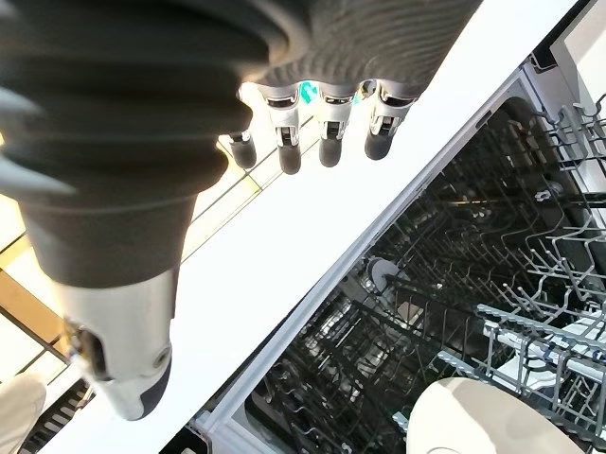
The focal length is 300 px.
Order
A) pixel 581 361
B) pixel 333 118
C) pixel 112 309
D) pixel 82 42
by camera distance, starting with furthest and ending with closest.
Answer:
1. pixel 581 361
2. pixel 333 118
3. pixel 112 309
4. pixel 82 42

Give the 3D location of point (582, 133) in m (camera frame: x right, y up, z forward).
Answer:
(0.380, 0.138, 0.385)

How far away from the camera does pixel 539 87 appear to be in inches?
16.46

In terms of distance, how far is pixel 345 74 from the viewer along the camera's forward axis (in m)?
0.090

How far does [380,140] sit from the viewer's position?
16.4 centimetres

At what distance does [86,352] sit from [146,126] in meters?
0.050

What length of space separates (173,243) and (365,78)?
76 millimetres

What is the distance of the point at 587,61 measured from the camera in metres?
0.370

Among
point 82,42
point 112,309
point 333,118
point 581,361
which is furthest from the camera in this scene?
point 581,361

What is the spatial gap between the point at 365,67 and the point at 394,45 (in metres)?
0.011

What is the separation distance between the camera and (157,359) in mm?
77

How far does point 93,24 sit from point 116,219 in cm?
2.8

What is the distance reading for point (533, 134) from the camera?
44.0 cm

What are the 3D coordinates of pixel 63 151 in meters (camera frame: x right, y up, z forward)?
(-0.033, 0.013, 0.044)

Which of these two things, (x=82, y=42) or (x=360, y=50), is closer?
(x=82, y=42)

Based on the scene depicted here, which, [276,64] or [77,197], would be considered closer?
[77,197]

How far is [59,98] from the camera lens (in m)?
0.041

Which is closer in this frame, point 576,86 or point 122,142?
point 122,142

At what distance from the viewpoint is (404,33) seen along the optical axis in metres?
0.073

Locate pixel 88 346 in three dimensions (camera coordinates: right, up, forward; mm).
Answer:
(-43, -23, 64)

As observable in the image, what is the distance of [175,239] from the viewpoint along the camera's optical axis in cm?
6.2

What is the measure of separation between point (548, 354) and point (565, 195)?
0.286 meters

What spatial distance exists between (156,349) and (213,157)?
4.9 cm
